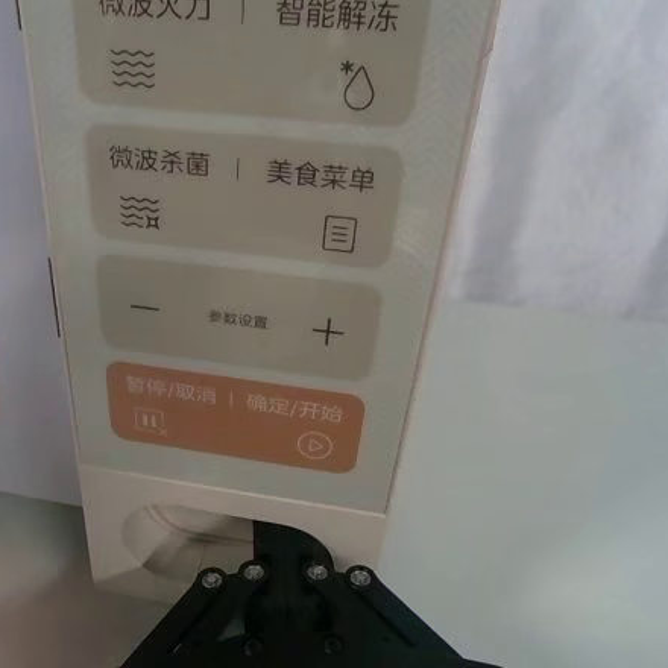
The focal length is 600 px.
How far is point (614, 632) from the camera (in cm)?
19.1
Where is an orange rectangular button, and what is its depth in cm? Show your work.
Position in the image: (193, 410)
Opposite edges: (110, 400), (359, 436)
Size in pixels = √((359 - 110)² + (436 - 400)²) = 252 px
Real size ≈ 5.9 cm
Distance = focal length · real size / size in pixels = 600 · 5.9 / 252 = 14.0 cm
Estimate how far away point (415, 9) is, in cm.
9.2
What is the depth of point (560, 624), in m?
0.19
